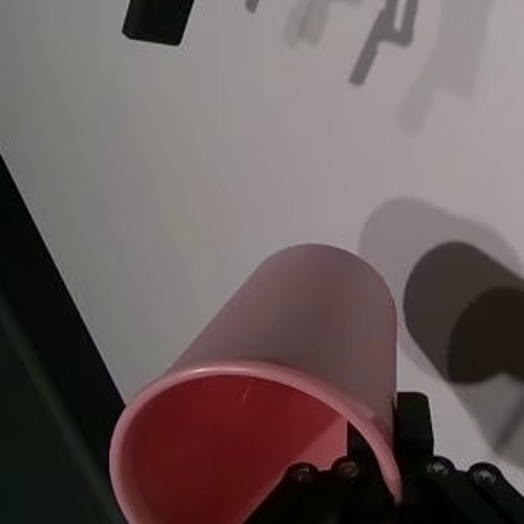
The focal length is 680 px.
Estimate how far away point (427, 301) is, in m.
0.297
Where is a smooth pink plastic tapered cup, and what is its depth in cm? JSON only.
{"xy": [294, 361], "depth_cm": 14.2}
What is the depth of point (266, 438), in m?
0.191
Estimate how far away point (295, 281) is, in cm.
18.1
